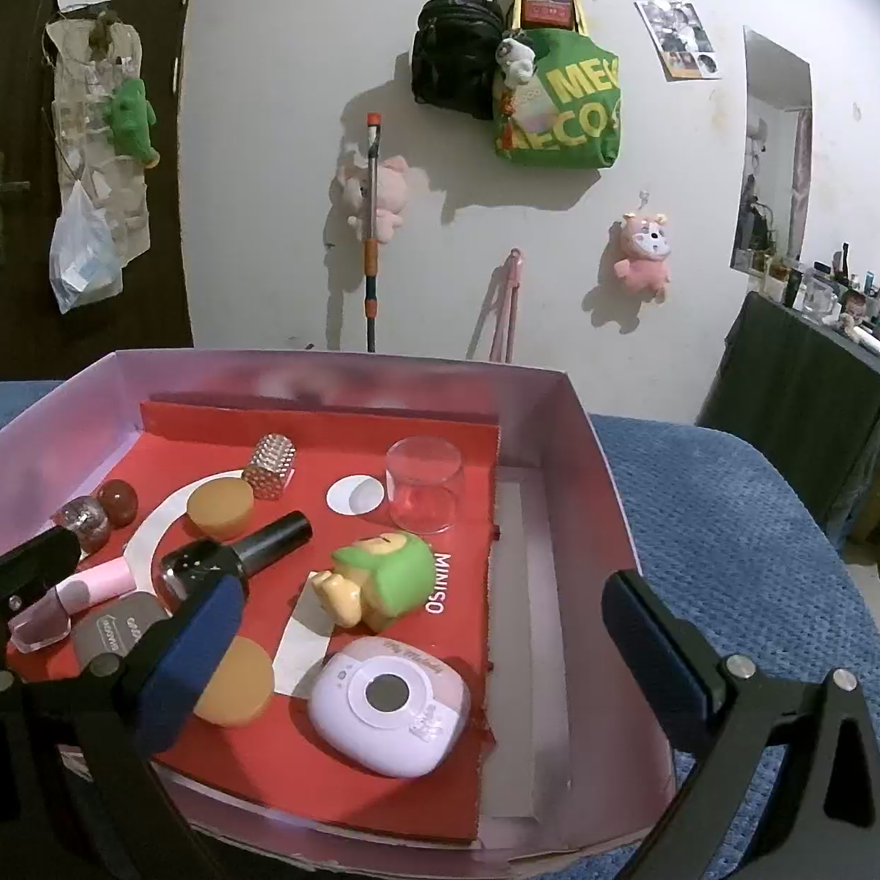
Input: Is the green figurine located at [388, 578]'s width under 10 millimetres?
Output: No
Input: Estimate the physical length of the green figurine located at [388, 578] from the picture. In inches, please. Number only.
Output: 1.8
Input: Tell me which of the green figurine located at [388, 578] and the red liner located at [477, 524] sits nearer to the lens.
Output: green figurine
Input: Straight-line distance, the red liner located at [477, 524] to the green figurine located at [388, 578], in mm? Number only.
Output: 80
